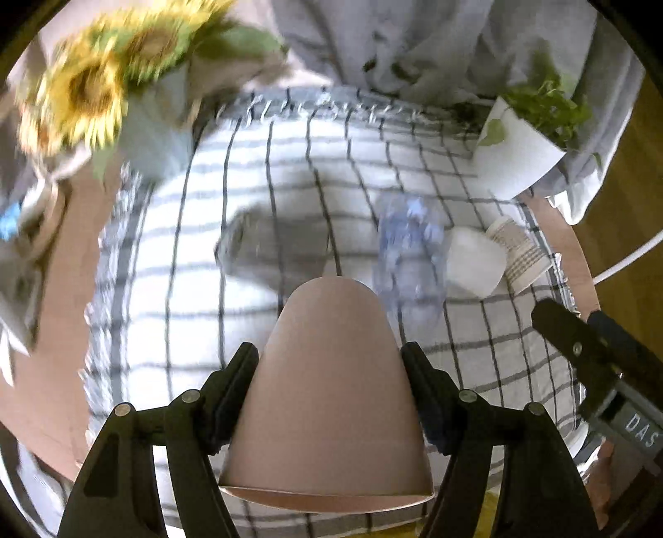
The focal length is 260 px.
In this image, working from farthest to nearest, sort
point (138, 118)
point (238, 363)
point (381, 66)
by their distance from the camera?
point (381, 66) > point (138, 118) > point (238, 363)

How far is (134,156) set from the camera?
22.4cm

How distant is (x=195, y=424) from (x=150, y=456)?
1.00 inches

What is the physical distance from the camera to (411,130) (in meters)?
0.385

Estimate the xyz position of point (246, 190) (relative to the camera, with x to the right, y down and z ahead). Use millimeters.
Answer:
(-102, -112, 293)

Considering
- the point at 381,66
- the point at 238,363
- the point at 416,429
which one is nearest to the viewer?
the point at 416,429

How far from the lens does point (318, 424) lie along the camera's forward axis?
0.206 ft

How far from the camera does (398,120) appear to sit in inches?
15.11

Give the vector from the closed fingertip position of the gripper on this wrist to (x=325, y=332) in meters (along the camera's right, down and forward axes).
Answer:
(-0.001, -0.014, -0.032)

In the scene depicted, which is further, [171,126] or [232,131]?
[232,131]

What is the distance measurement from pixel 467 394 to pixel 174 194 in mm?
364

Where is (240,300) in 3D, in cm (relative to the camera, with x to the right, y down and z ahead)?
(-8.6, 1.9, 23.9)

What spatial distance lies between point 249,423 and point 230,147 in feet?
1.228

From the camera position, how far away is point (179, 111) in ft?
0.705

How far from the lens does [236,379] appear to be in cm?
8.5

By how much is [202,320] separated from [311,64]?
0.464m

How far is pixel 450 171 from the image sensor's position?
13.98 inches

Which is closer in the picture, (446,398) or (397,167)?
(446,398)

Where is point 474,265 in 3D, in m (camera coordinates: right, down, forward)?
(0.146, -0.016, 0.225)

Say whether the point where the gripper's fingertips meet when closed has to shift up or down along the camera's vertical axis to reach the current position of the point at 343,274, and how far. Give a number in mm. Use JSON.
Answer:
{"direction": "up", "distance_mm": 41}

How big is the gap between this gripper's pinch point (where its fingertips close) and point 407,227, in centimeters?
14.0

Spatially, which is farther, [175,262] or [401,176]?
[401,176]

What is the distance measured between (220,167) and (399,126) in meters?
0.314

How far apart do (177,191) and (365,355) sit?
1.073 ft

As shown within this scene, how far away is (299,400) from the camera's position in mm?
71

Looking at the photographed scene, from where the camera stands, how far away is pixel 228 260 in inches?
7.98

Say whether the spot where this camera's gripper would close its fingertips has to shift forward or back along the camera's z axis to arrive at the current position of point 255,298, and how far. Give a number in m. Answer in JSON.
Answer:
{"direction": "forward", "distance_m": 0.112}
